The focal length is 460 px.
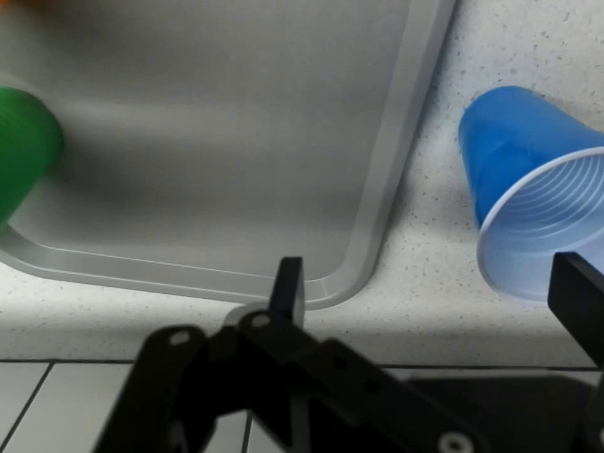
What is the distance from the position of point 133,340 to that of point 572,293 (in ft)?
1.34

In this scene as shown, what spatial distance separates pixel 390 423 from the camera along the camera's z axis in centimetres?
7.3

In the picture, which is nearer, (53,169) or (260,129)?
(260,129)

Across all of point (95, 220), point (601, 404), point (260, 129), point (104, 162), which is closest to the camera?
point (601, 404)

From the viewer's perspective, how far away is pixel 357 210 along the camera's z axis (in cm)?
33.9

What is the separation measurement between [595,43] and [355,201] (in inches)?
7.07

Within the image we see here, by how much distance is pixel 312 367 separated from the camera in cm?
9.0

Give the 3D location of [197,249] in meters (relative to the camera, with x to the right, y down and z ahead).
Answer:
(-0.083, 0.018, 0.376)

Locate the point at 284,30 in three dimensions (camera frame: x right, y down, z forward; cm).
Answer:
(-1.0, -11.4, 26.7)

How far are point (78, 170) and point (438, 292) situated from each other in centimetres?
29.6

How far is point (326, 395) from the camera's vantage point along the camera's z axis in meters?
0.08

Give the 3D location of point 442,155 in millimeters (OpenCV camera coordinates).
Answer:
(98, -49, 311)

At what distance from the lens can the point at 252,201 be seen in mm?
343

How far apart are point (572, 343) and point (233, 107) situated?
37.5 centimetres

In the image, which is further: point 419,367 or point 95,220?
point 419,367

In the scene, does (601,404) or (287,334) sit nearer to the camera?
(601,404)

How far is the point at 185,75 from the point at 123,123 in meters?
0.06

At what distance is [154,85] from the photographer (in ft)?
0.96

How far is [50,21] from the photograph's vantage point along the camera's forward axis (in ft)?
0.90

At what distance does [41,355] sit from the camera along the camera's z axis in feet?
1.56

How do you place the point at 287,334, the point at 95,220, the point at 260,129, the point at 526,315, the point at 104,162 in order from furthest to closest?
the point at 526,315 → the point at 95,220 → the point at 104,162 → the point at 260,129 → the point at 287,334

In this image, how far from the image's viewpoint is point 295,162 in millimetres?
320

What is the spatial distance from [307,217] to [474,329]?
0.20 metres
